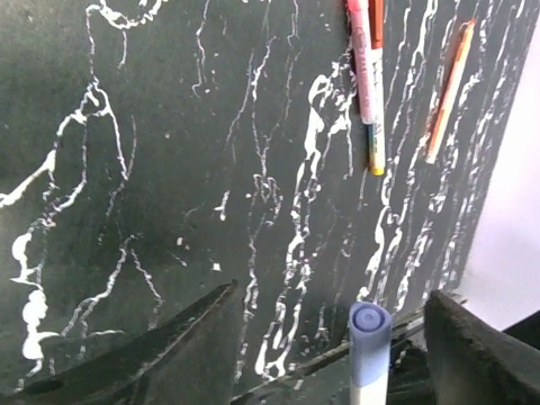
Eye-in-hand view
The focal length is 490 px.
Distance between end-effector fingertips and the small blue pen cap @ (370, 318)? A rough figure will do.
15mm.
